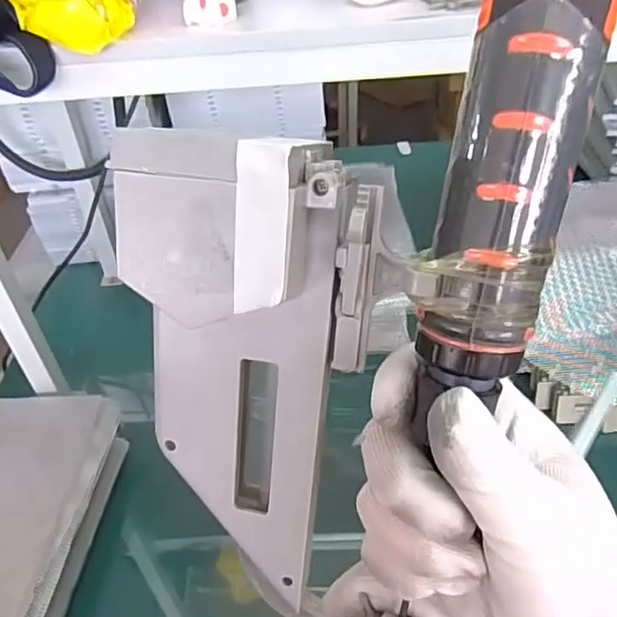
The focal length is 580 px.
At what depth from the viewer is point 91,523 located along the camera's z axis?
2.052ft

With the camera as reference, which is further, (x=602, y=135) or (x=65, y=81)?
(x=602, y=135)

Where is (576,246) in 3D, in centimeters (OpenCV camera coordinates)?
(38.9, -8.6, 86.9)

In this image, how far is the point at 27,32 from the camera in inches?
20.19

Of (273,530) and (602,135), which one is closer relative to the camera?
(273,530)

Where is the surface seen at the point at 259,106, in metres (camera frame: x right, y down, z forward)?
(-0.082, -0.328, 0.997)

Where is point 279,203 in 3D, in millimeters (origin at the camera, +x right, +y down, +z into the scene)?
(-8, -28, 164)

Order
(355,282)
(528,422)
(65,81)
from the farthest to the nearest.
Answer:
(65,81) → (528,422) → (355,282)

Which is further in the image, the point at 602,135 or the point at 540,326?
the point at 602,135

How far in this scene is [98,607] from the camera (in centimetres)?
60.4

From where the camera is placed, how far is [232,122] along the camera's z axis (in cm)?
99.8

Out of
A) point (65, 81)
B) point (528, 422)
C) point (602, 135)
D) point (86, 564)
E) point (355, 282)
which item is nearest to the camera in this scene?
point (355, 282)

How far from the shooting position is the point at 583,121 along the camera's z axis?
0.542 feet

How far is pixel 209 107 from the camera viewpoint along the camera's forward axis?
3.199 ft

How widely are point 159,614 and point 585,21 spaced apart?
26.02 inches

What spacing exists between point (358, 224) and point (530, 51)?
6.1 centimetres

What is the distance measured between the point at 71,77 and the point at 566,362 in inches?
24.74

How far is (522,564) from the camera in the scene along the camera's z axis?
17.7 cm

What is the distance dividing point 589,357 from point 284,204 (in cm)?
68.2

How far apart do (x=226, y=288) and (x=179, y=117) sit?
2.866 ft

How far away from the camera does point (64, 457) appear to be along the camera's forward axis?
2.083 feet

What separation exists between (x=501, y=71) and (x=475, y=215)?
3.8 cm

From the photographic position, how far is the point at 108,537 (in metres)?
0.647
